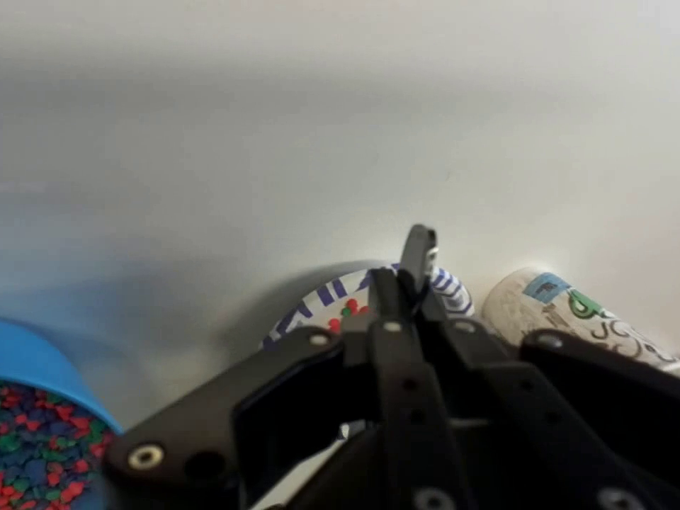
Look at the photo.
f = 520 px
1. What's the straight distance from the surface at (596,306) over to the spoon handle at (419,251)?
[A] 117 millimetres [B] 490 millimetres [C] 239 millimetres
[C]
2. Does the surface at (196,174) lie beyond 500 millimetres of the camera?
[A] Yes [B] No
[B]
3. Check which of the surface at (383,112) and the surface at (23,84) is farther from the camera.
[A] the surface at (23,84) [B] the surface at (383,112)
[B]
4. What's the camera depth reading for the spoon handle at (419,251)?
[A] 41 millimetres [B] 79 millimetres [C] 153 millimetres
[C]
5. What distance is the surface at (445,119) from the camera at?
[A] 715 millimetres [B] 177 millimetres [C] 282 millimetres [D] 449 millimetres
[C]
